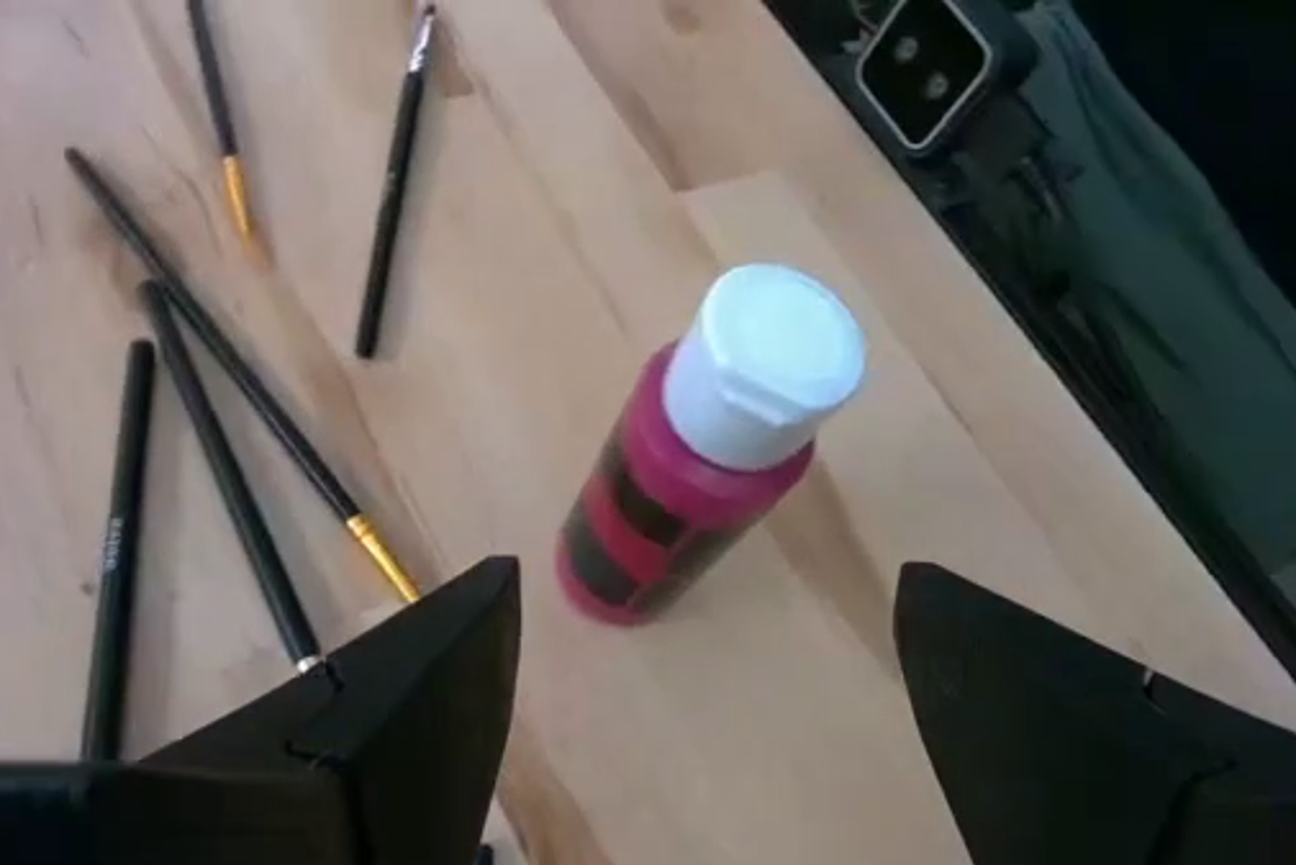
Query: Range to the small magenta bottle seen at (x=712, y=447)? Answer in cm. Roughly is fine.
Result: I'd estimate 13 centimetres.
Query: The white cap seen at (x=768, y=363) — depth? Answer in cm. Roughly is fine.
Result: Close to 12 centimetres.
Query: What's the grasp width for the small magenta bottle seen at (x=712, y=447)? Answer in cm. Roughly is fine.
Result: Just about 3 centimetres.
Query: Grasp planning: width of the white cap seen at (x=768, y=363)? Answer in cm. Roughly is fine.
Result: Somewhere near 3 centimetres.
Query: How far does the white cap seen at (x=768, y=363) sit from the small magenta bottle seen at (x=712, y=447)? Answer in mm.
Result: Best guess: 19 millimetres.
